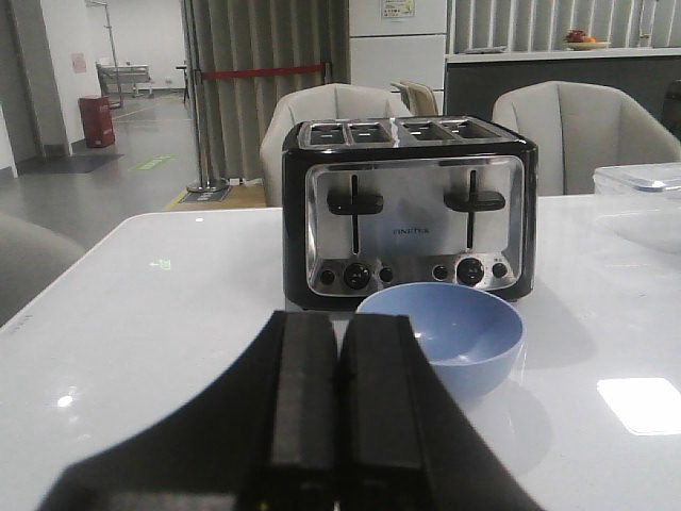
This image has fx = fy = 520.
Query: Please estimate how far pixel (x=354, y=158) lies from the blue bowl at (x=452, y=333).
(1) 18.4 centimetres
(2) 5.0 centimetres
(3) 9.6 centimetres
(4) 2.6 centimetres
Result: 1
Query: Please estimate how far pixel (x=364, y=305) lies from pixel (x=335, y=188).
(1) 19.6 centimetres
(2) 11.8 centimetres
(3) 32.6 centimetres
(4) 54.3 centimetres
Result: 2
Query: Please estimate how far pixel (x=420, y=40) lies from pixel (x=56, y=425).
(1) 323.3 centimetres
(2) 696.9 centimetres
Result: 1
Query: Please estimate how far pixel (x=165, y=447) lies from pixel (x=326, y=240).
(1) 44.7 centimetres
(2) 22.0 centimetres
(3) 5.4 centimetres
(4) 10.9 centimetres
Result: 1
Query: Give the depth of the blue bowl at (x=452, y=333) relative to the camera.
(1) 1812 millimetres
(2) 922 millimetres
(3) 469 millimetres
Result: 3
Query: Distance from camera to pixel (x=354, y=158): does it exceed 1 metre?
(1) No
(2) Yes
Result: 1
